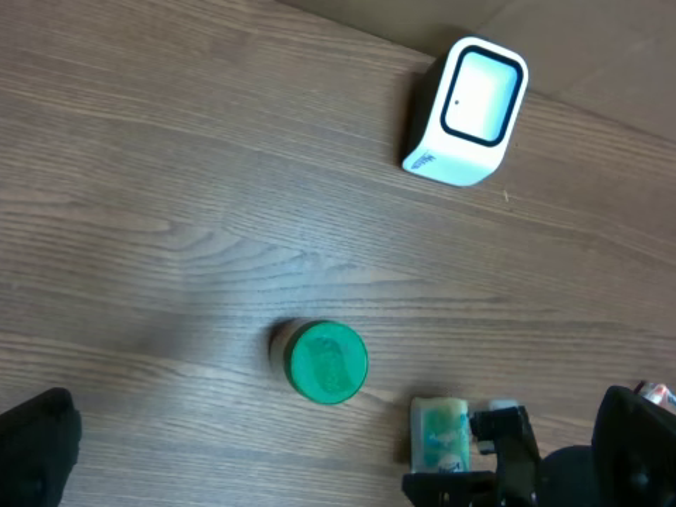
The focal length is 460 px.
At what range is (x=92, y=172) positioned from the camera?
0.400 meters

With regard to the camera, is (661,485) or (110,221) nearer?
(661,485)

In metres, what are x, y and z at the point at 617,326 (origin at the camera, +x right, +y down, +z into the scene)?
(0.341, 0.089, 0.582)

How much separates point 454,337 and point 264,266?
22.1 cm

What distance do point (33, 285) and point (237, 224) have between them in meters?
0.186

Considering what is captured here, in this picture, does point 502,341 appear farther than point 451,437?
Yes

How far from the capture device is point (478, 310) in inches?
20.41

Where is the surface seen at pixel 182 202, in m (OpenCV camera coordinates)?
(-0.148, -0.049, 0.424)

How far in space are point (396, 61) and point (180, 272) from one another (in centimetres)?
33.1

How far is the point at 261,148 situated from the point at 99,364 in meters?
0.252

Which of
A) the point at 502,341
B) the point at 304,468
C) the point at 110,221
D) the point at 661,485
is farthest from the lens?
the point at 502,341

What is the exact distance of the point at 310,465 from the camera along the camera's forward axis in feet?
1.435

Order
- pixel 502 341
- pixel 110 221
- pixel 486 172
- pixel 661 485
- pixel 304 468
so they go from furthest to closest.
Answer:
pixel 502 341 > pixel 486 172 > pixel 304 468 > pixel 110 221 > pixel 661 485

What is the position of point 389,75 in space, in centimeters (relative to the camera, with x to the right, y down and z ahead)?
(5.6, -19.8, 51.4)

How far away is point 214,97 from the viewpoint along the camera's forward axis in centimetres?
44.6

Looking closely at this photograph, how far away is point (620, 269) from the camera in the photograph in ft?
1.946

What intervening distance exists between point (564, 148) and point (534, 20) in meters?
0.179

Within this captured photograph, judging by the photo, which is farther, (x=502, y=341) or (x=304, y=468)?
(x=502, y=341)

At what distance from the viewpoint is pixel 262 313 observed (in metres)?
0.438

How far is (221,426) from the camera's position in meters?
0.414

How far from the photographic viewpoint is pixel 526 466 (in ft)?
1.184

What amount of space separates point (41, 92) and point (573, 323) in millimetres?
616

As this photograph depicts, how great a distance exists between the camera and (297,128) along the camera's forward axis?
0.471 metres
